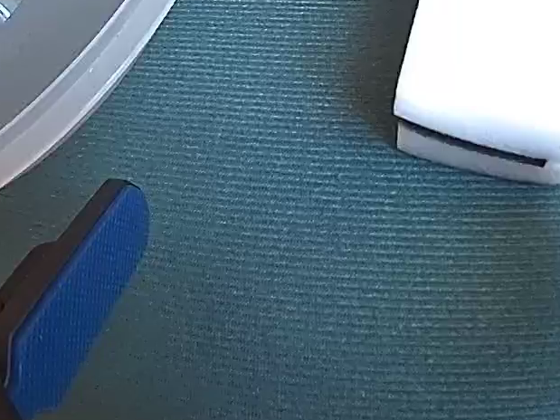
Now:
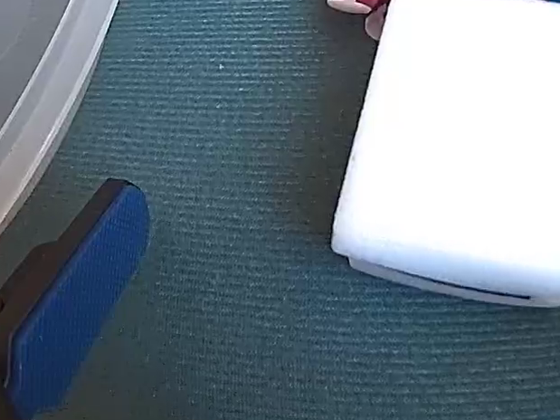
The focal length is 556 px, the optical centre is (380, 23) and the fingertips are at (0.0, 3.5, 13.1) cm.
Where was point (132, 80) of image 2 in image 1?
[203, 4]
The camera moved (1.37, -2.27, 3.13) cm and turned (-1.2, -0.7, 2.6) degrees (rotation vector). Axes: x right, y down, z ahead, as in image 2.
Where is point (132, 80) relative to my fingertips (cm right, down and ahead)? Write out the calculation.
Same point in image 1: (203, 4)
Lens distortion: large, but it has little effect on this depth
Without the rotation = (203, 4) rotated by (1.2, 0.7, -2.6) degrees = (209, 0)
Disparity in y = 0 − 80 = -80 px
Pixels from centre = 0 − 23 = -23 px
Depth = (focal length × move down − pixels from centre × move ahead) ÷ disparity = (556 × (-2.27) − (-23) × 3.13) ÷ (-80) = (-1262.12 − (-71.99)) ÷ (-80) = -1190.13 ÷ (-80) = 14.9 cm
Right of the camera ≈ -7.2 cm
Down from the camera ≈ 1.6 cm
Offset = (right, down, depth) − fingertips = (-7.2, 1.6, 14.9) − (0.0, 3.5, 13.1) = (-7.2, -1.9, 1.8) cm
Would closing now pinch that exact spot? no
